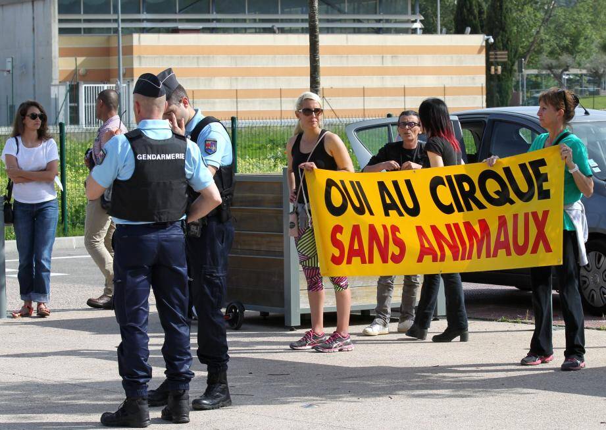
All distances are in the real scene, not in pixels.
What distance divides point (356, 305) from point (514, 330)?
58.8 inches

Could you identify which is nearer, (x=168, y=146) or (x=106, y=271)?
(x=168, y=146)

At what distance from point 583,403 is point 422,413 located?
3.31 ft

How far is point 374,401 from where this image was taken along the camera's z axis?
437 inches

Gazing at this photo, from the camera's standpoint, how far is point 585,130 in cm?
1795

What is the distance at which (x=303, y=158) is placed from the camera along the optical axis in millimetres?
14149

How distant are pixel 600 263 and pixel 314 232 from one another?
13.3 feet

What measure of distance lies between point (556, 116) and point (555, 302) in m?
6.61

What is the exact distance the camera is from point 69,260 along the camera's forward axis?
2782 cm

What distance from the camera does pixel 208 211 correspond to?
412 inches

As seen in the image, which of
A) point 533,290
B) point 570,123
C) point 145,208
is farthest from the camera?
point 570,123

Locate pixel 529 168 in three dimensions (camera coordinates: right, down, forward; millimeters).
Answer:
(1585, -322, 13089)

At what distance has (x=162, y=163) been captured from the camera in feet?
32.7

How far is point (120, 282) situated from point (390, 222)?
3897 mm

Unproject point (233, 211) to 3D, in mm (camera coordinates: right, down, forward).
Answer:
(-633, -36, 16963)

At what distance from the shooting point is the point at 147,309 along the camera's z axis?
10.1m

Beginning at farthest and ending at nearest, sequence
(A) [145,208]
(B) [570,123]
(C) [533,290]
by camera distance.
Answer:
(B) [570,123], (C) [533,290], (A) [145,208]

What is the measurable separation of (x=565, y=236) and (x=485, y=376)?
3.84 ft

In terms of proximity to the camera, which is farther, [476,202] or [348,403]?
[476,202]

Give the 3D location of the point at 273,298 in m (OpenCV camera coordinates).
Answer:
(-0.26, 0.73, 16.39)

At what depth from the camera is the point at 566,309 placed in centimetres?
1276

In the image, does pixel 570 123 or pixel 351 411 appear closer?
pixel 351 411

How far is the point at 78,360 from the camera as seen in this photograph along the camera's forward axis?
13.6m
